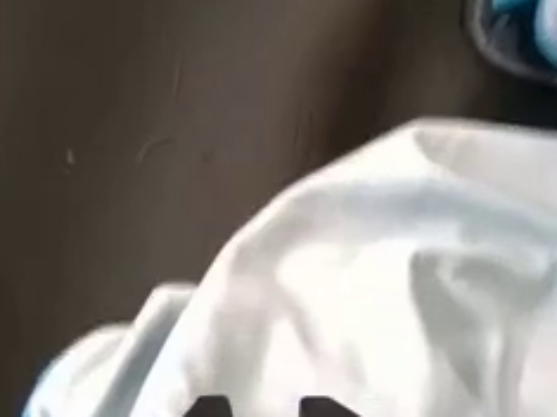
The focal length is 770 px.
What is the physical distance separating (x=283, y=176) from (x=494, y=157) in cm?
8.1

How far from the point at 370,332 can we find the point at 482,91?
0.453 feet

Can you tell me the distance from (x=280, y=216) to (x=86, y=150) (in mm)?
79

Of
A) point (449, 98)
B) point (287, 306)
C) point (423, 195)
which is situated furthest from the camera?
point (449, 98)

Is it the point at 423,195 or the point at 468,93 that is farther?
the point at 468,93

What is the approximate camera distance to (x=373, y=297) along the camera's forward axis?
25.6 cm

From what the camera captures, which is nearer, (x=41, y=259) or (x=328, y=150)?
(x=41, y=259)

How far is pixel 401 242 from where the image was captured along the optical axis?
10.62 inches

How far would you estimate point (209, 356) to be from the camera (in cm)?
22.9

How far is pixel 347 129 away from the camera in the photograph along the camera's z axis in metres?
0.317

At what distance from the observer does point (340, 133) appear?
316 millimetres

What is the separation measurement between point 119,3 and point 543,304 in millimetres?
206

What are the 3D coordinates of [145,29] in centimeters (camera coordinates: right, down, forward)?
(-5.6, -7.3, 32.3)

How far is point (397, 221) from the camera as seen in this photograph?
0.276 meters

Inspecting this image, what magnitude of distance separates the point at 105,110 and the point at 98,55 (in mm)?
27

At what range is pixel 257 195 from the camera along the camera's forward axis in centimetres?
29.5

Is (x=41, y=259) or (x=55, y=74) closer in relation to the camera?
(x=41, y=259)

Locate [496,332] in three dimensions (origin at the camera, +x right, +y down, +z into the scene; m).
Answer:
(0.074, 0.043, 0.270)

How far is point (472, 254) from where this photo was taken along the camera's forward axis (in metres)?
0.272

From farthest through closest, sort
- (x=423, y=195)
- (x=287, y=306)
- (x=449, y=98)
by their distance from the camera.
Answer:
(x=449, y=98) → (x=423, y=195) → (x=287, y=306)

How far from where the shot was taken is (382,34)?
0.345m

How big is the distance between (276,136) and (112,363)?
0.118 metres

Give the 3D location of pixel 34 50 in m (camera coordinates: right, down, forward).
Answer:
(-0.099, -0.063, 0.308)
